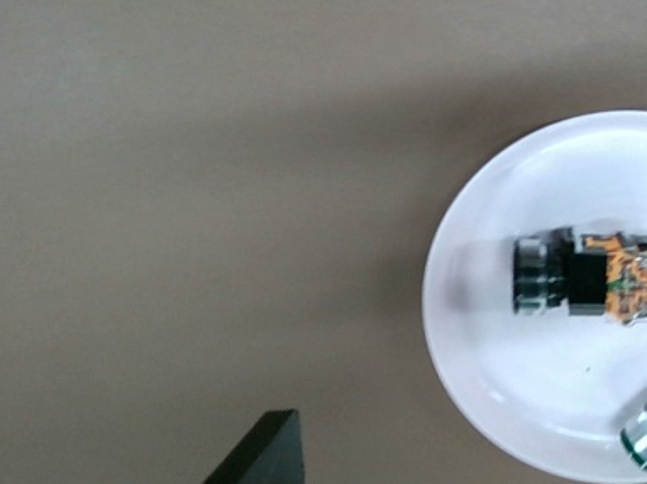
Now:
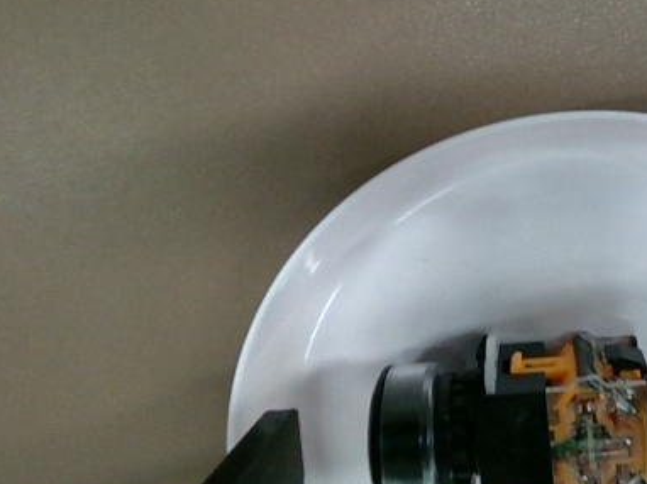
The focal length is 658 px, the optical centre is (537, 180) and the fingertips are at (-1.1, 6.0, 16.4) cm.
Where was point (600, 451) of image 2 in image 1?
[631, 288]
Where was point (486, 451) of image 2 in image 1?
[573, 283]
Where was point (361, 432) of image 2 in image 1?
[499, 274]
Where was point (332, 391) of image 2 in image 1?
[479, 254]
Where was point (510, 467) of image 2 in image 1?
[585, 293]
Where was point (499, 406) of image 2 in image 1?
[581, 260]
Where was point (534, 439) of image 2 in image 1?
[598, 278]
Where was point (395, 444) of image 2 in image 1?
[526, 278]
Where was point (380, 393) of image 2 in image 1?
[517, 252]
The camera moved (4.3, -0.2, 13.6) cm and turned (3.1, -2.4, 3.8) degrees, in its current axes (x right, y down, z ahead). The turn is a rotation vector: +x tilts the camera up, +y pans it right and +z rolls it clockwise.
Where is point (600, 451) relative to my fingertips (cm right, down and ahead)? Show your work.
Match in image 1: (631, 288)
Lens distortion: small
Without the rotation = (631, 288) rotated by (-3.1, 2.4, -3.8) degrees = (669, 318)
Shift in y = 318 - 451 = -133 px
Pixels from centre = 318 - 180 = 138 px
Depth = (focal length · move down - pixels from centre · move ahead) / shift = (658 · (-0.2) - 138 · 13.6) / (-133) = (-131.6 - 1876.8) / (-133) = -2008.4 / (-133) = 15.1 cm
Right of the camera = (x - centre x) · depth / focal length = (600 - 537) · 15.1 / 658 = 1.4 cm
Down from the camera = (y - centre y) · depth / focal length = (451 - 180) · 15.1 / 658 = 6.2 cm
Offset = (right, down, depth) - fingertips = (1.4, 6.2, 15.1) - (-1.1, 6.0, 16.4) = (2.5, 0.2, -1.3) cm
Between the fingers? maybe
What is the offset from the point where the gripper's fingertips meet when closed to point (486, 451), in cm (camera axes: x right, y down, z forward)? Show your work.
Match in image 1: (573, 283)
Lens distortion: small
Without the rotation = (573, 283) rotated by (-3.1, 2.4, -3.8) degrees = (609, 317)
Shift in y = 317 - 451 = -134 px
Pixels from centre = 317 - 180 = 137 px
Depth = (focal length · move down - pixels from centre · move ahead) / shift = (658 · (-0.2) - 137 · 13.6) / (-134) = (-131.6 - 1863.2) / (-134) = -1994.8 / (-134) = 14.9 cm
Right of the camera = (x - centre x) · depth / focal length = (486 - 537) · 14.9 / 658 = -1.2 cm
Down from the camera = (y - centre y) · depth / focal length = (451 - 180) · 14.9 / 658 = 6.1 cm
Offset = (right, down, depth) - fingertips = (-1.2, 6.1, 14.9) - (-1.1, 6.0, 16.4) = (-0.1, 0.1, -1.5) cm
Between the fingers? yes
